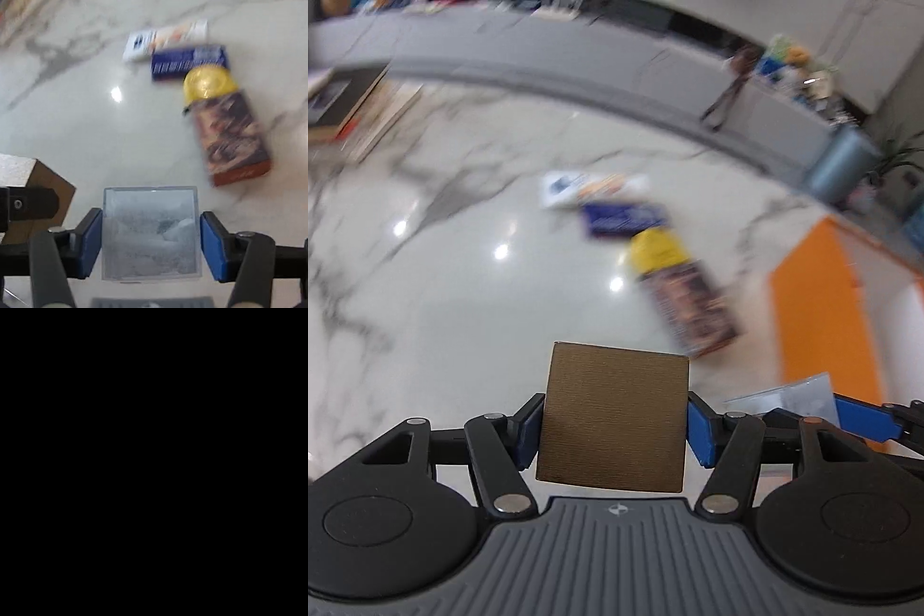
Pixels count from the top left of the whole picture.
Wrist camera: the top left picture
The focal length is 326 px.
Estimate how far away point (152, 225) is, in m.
0.133
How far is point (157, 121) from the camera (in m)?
0.350
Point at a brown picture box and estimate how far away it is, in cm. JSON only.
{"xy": [230, 137], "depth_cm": 28.9}
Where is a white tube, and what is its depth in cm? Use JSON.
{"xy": [167, 42], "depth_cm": 39.6}
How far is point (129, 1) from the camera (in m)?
0.523
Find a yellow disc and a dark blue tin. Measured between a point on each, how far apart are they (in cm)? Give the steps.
Yellow disc: at (208, 83), depth ~ 33.8 cm
Dark blue tin: at (189, 61), depth ~ 37.5 cm
Offset in the image plane ~ 3.6 cm
Depth offset = 37.5 - 33.8 = 3.7 cm
Distance = sqrt(offset in the image plane**2 + depth offset**2) = sqrt(3.6**2 + 3.7**2) = 5.2 cm
